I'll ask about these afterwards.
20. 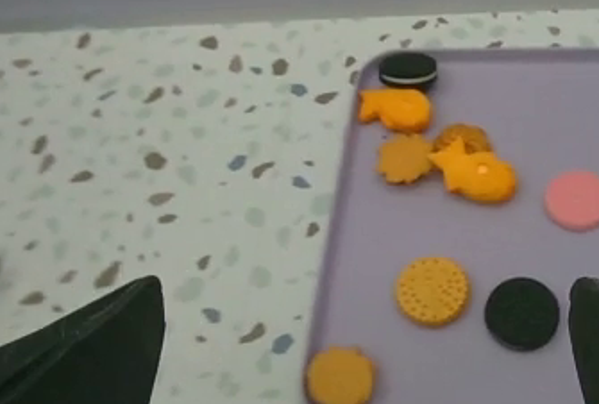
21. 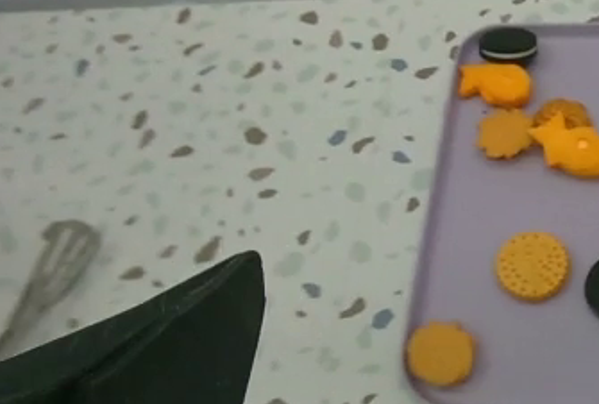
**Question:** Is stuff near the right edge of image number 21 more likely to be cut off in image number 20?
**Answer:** No

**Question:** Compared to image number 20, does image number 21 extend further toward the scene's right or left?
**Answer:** Left

